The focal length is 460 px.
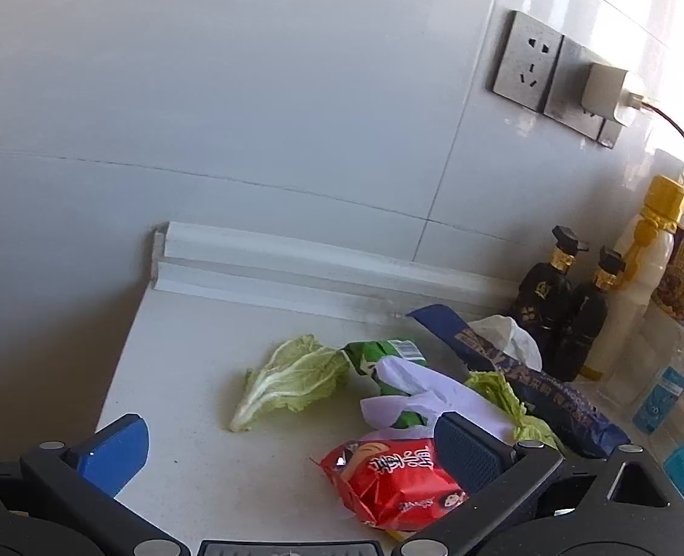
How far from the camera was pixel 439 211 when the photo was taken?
0.458m

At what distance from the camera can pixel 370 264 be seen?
0.462 metres

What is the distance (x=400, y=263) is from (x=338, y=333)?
103 mm

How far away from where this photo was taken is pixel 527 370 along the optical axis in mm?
396

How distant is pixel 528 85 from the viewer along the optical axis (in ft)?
1.302

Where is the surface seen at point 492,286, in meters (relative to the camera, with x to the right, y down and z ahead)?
(0.174, 0.008, 0.502)

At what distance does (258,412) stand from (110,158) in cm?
26.8

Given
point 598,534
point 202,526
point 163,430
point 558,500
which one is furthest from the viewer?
point 163,430

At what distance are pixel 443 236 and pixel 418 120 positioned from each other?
127 millimetres

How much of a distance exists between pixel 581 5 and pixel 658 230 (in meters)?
0.253

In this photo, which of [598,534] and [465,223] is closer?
[598,534]

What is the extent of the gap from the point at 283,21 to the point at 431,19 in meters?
0.132

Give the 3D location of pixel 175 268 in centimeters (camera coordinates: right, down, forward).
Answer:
(-16.1, -1.0, 42.1)

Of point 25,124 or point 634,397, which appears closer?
point 25,124

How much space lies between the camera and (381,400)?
0.945ft

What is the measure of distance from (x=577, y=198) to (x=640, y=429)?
275mm

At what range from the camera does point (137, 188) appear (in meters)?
0.391

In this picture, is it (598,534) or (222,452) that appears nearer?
(598,534)

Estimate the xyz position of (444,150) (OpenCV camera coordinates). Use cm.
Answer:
(10.1, -12.5, 42.7)

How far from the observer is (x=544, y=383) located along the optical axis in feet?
1.224

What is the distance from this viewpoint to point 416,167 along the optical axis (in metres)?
0.431

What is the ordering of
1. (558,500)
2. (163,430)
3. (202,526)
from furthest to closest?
(163,430), (202,526), (558,500)

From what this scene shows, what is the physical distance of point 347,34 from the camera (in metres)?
0.360
